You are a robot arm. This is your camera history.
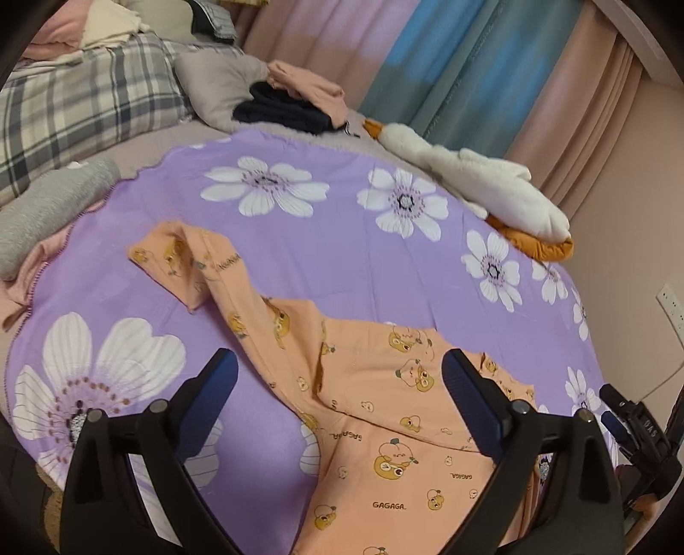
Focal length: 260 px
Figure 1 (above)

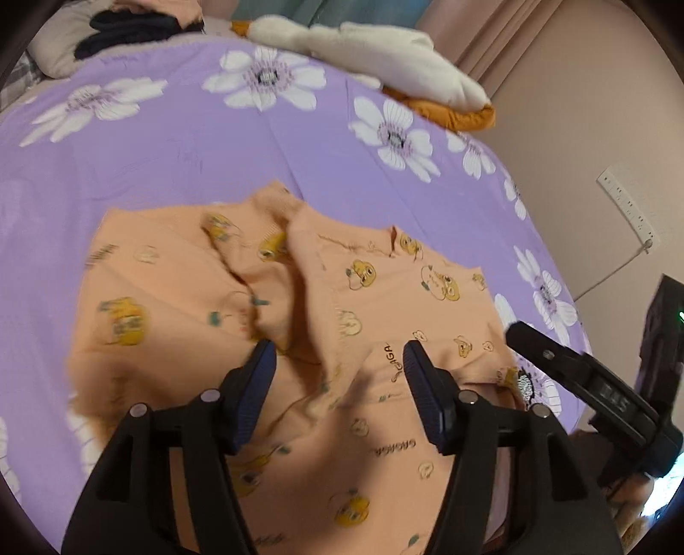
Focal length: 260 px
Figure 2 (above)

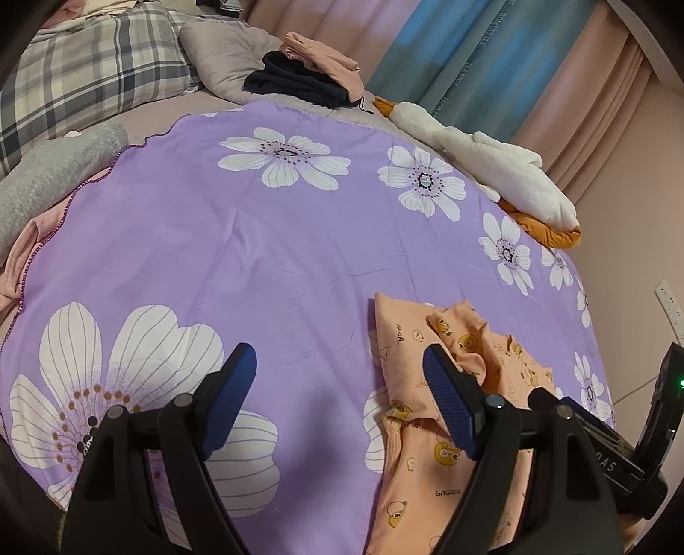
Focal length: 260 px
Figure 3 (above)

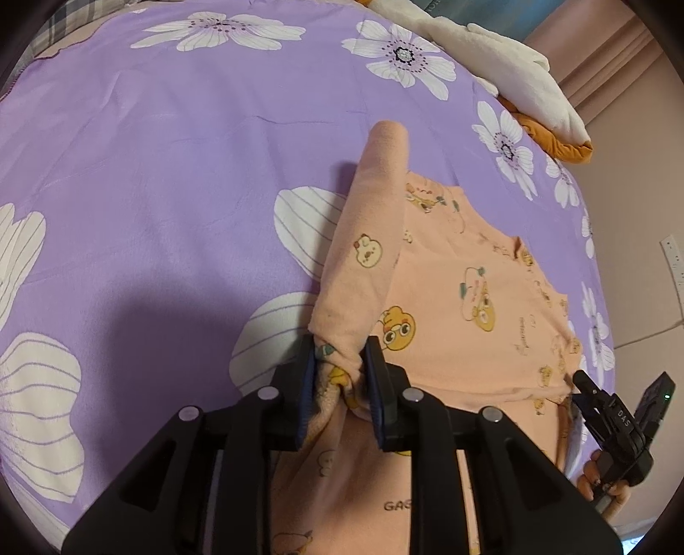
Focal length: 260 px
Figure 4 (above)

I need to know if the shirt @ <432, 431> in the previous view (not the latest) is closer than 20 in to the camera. yes
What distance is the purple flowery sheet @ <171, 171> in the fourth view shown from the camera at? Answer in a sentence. The scene depth at the purple flowery sheet @ <171, 171> in the fourth view shown is 4.4 in.
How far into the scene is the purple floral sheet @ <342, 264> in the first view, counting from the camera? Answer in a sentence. By my estimate, the purple floral sheet @ <342, 264> in the first view is 15.4 in from the camera.
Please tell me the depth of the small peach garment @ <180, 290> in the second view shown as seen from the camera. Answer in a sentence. The depth of the small peach garment @ <180, 290> in the second view shown is 4.7 in.
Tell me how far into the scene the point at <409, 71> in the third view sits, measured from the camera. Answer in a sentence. From the lens, the point at <409, 71> in the third view is about 38.1 in away.
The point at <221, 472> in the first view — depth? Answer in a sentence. In camera coordinates, the point at <221, 472> in the first view has a depth of 5.6 in.
